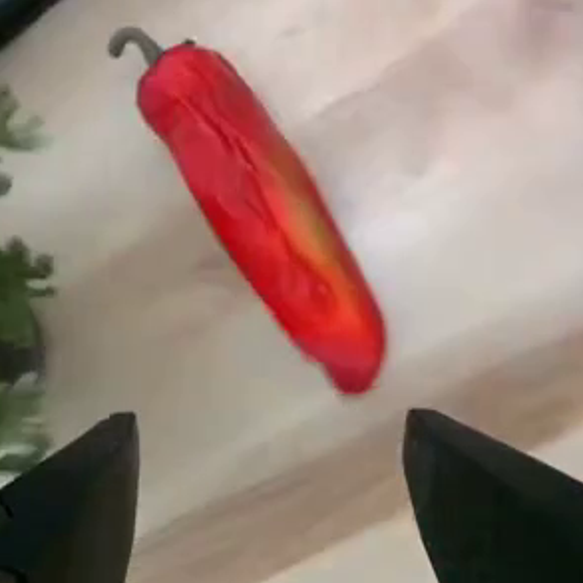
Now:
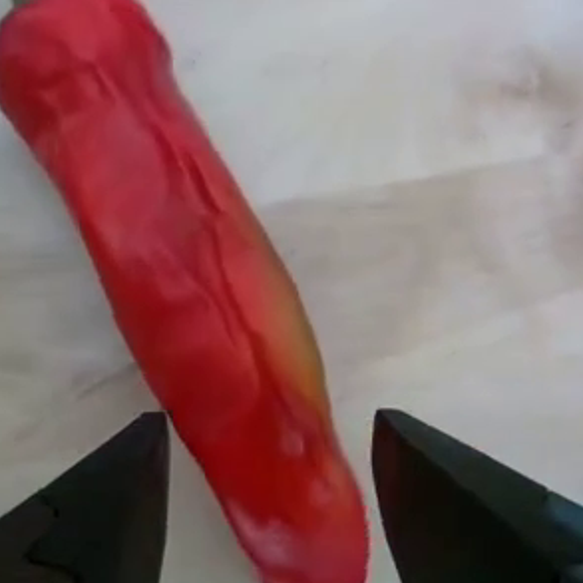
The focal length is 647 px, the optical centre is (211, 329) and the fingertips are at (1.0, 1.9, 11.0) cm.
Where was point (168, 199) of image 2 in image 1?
[228, 163]
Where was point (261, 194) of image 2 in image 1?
[304, 113]
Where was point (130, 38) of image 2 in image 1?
[198, 78]
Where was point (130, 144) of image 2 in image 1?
[204, 137]
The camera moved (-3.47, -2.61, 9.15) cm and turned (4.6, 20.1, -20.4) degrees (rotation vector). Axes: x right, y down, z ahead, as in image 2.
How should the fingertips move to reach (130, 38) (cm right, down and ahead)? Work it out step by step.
Same point in image 1: (198, 78)
Lens distortion: small
Without the rotation = (198, 78) rotated by (-4.6, -20.1, 20.4) degrees = (53, 96)
Disparity in x = 53 - 130 = -77 px
Pixels from centre = 53 - 211 = -158 px
Depth = (focal length × move right - pixels from centre × move ahead) / disparity = (647 × (-3.47) - (-158) × 9.15) / (-77) = (-2245.09 - (-1445.7)) / (-77) = -799.39 / (-77) = 10.4 cm
Right of the camera = (x - centre x) × depth / focal length = (130 - 211) × 10.4 / 647 = -1.3 cm
Down from the camera = (y - centre y) × depth / focal length = (38 - 329) × 10.4 / 647 = -4.7 cm
Offset = (right, down, depth) - fingertips = (-1.3, -4.7, 10.4) - (1.0, 1.9, 11.0) = (-2.3, -6.6, -0.6) cm
Between the fingers? no
